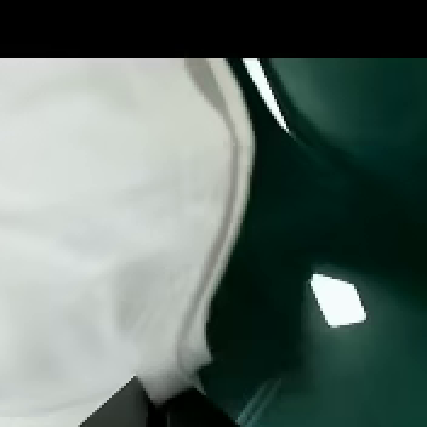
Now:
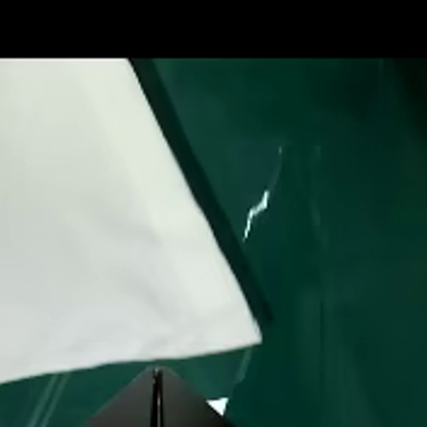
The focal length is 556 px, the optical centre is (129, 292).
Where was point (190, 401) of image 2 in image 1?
on the gripper
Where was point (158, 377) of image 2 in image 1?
on the gripper
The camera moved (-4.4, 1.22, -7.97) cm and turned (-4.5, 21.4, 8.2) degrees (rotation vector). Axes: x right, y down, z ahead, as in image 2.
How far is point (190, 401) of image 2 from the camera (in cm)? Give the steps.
Match in image 1: it moves with the camera, so can't triangulate
Estimated depth ≈ 16.2 cm
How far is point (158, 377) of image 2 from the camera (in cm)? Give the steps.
Match in image 1: it moves with the camera, so can't triangulate
Estimated depth ≈ 18.3 cm
